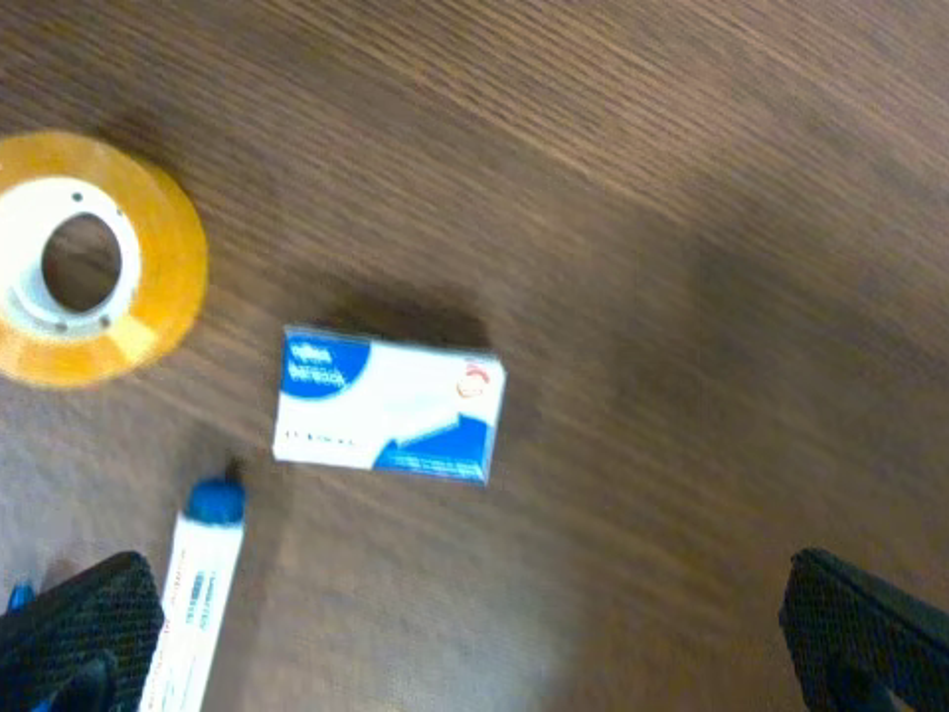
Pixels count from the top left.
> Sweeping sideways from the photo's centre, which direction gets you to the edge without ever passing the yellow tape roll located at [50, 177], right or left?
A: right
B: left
A
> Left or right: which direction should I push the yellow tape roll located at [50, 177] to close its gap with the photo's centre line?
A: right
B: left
A
